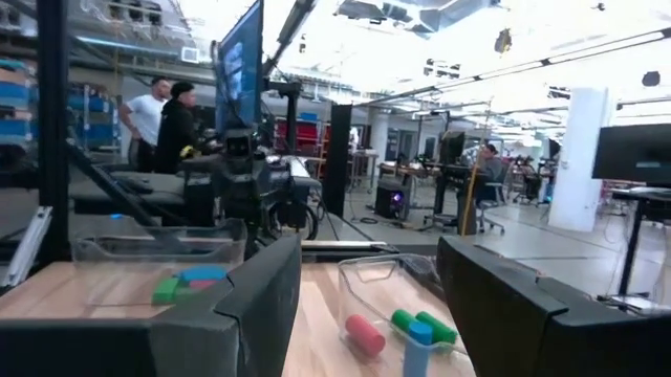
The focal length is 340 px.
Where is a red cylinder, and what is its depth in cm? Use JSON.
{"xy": [369, 339], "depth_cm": 45.4}
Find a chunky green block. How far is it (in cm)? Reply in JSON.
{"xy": [166, 288], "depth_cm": 54.1}
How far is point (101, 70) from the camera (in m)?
5.058
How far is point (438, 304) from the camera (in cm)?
63.3
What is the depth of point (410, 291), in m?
0.679
